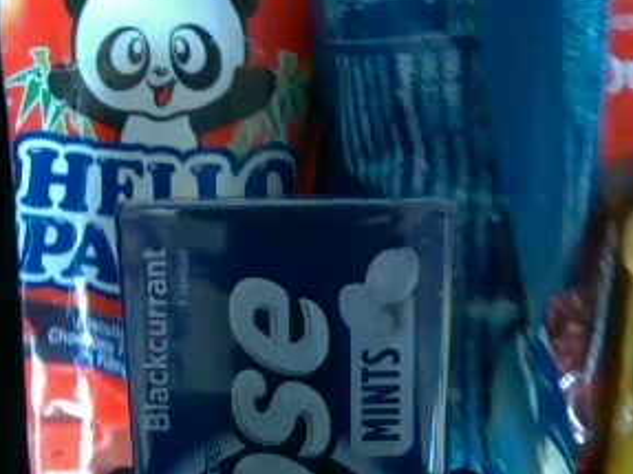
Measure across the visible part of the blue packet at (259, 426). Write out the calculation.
Physical size ~ 3.3 cm
Edges: (135, 426), (444, 426)
Apparent size = 444 - 135 = 309 px
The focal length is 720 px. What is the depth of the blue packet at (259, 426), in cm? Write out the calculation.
Depth = focal length * physical size / apparent size = 720 * 3.3 / 309 = 7.7 cm
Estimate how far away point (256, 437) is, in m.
0.076
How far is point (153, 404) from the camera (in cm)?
7.7
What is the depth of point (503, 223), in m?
0.098
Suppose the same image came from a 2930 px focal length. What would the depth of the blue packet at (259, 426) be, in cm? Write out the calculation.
Depth = focal length * physical size / apparent size = 2930 * 3.3 / 309 = 31.3 cm
